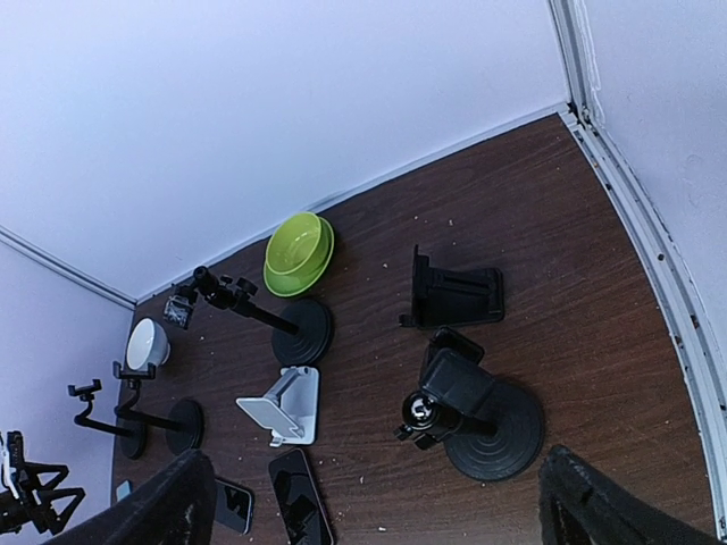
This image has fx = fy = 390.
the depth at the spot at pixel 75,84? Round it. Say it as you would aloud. Forty-four centimetres.
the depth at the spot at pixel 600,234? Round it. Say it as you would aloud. Forty-one centimetres.
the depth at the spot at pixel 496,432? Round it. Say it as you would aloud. Thirty-six centimetres.
